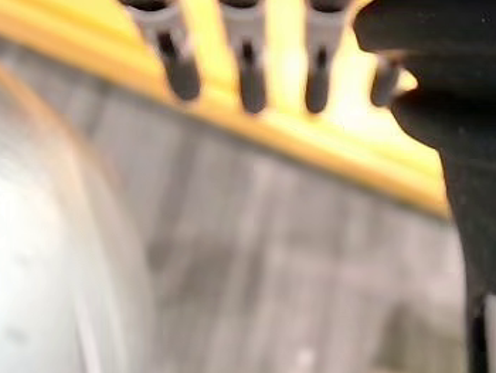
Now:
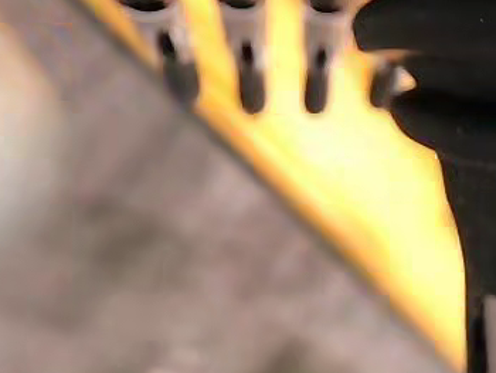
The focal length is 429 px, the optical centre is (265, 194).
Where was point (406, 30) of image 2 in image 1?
on the gripper
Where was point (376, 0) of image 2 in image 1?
on the gripper
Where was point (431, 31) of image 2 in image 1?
on the gripper
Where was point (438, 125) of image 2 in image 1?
on the gripper
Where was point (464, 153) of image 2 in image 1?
on the gripper
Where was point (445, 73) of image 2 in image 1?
on the gripper
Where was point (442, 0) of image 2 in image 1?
on the gripper
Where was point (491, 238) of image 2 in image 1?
on the gripper
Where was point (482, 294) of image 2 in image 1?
on the gripper
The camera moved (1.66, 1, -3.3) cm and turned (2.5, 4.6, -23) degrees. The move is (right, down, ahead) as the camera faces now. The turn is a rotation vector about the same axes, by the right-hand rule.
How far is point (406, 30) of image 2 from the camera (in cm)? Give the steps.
Same point in image 1: it moves with the camera, so can't triangulate
Depth by eye ≈ 6.3 cm
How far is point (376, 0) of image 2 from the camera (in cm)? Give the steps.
Same point in image 1: it moves with the camera, so can't triangulate
Depth by eye ≈ 7.0 cm
